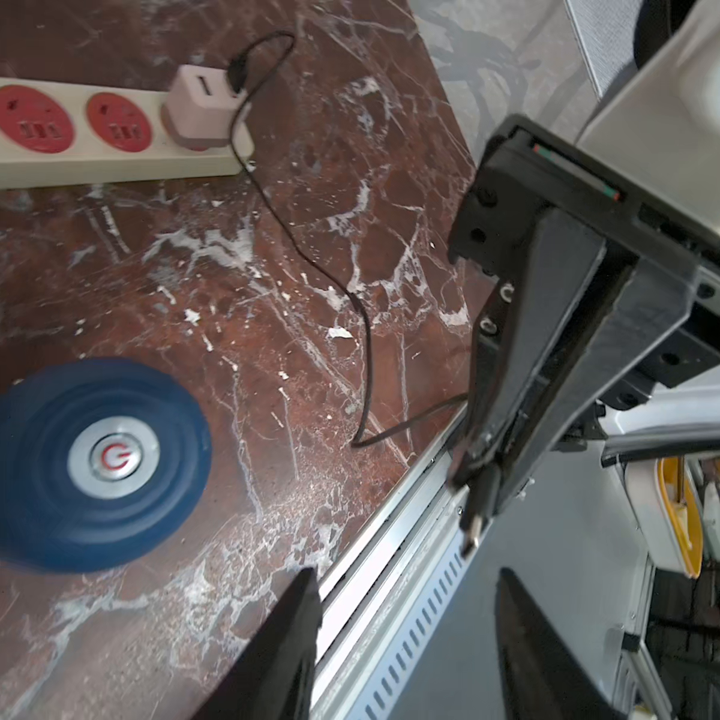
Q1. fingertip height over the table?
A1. I'd estimate 23.6cm.

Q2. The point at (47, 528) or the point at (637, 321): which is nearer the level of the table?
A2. The point at (47, 528) is lower.

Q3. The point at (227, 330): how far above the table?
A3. Its height is 0.0cm.

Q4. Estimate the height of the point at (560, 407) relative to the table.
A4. Its height is 26.3cm.

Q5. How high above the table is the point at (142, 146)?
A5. It's 2.9cm up.

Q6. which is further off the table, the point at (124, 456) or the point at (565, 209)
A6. The point at (565, 209) is higher.

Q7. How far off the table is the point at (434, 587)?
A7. It's 0.0cm up.

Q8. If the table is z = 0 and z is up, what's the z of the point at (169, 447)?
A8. Its height is 11.3cm.

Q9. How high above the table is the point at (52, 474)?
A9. Its height is 11.4cm.

